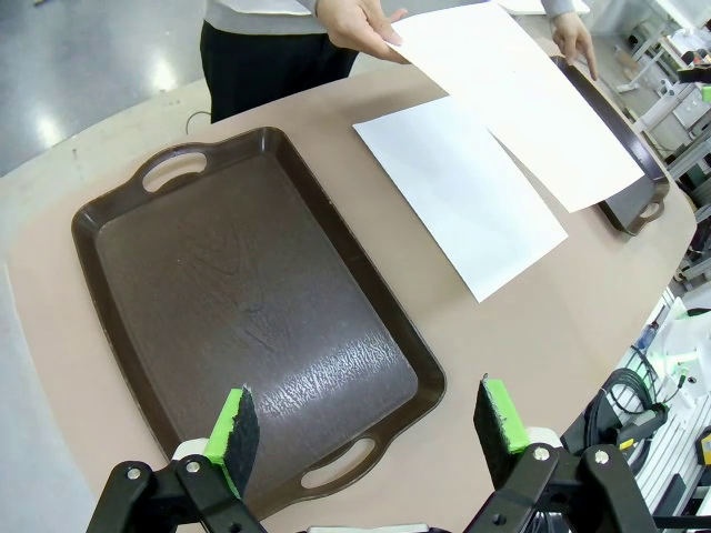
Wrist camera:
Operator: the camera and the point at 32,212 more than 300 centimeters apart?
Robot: no
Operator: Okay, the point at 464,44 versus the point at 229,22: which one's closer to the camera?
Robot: the point at 464,44
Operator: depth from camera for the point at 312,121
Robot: about 53.2 centimeters
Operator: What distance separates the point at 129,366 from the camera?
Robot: about 35.3 centimeters
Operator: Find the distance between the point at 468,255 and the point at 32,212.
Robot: about 160.0 centimeters
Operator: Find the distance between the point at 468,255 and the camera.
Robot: about 50.4 centimeters
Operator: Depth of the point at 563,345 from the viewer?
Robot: about 48.8 centimeters
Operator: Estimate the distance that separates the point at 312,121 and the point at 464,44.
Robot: about 23.3 centimeters
